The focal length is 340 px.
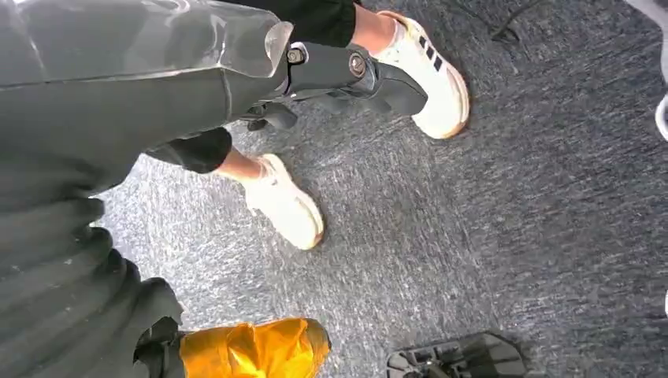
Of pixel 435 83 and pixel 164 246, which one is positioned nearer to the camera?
pixel 435 83

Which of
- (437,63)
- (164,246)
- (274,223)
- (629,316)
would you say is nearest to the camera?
(629,316)

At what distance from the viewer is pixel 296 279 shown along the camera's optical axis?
74.5 cm

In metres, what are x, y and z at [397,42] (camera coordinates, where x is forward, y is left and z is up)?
(0.560, -0.092, 0.252)

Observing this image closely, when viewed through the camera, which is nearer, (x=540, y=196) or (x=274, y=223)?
(x=540, y=196)

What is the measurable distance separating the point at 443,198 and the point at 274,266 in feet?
1.35

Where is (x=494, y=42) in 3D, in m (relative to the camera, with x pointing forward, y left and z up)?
(0.569, -0.257, 0.258)

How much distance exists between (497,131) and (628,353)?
0.36m

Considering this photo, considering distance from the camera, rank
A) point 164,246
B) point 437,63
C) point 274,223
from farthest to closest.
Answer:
point 164,246, point 274,223, point 437,63

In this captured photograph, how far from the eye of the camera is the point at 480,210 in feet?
1.84

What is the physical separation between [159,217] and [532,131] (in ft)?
3.29

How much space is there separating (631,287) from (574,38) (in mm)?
368

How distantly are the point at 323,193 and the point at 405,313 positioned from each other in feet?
0.95

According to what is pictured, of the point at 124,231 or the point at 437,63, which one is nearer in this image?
the point at 437,63

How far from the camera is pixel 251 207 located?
83.3cm

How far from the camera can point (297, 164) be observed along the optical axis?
0.77 meters

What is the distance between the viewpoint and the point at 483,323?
54.6 cm

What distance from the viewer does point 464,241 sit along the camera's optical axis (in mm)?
570

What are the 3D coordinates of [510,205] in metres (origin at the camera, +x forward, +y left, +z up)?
(0.537, -0.267, -0.018)

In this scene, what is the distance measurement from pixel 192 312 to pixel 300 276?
1.258 feet

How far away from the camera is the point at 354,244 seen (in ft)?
2.22

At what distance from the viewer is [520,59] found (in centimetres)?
54.5

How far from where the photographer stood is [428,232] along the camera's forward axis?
0.60 meters
